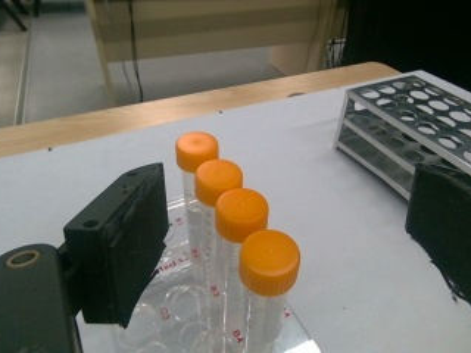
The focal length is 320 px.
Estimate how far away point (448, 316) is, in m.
0.22
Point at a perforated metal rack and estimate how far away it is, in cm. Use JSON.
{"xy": [409, 124], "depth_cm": 27.9}
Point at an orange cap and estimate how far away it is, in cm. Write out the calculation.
Pixel: (271, 253)
Edge pixels: (270, 230), (270, 296)
Apparent size = 296 - 230 = 66 px
Actual size ≈ 2.2 cm
Distance from the camera = focal length × actual size / apparent size = 320 × 2.2 / 66 = 10.7 cm
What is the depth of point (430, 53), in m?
1.13
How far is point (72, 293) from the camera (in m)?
0.07
